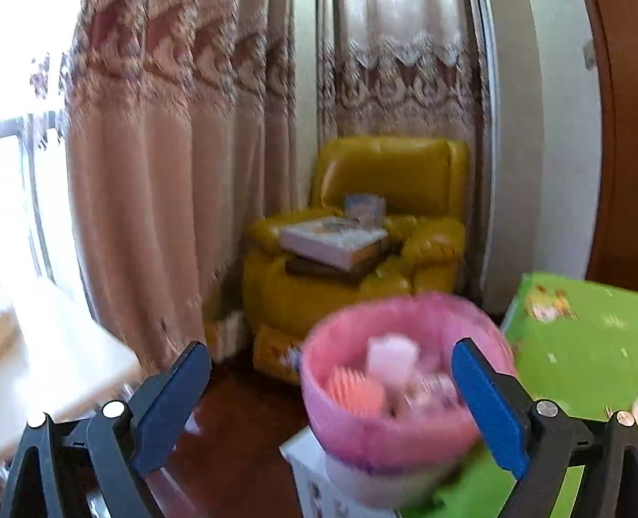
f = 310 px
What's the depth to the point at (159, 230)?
approx. 0.98 metres
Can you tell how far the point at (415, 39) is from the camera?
approx. 1.50 metres
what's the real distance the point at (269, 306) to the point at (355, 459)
approx. 0.98 metres
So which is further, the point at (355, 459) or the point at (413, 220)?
the point at (413, 220)
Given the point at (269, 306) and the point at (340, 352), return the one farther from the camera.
the point at (269, 306)
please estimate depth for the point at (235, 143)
approx. 1.34 metres
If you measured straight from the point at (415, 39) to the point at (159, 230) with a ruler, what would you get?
approx. 1.76 metres
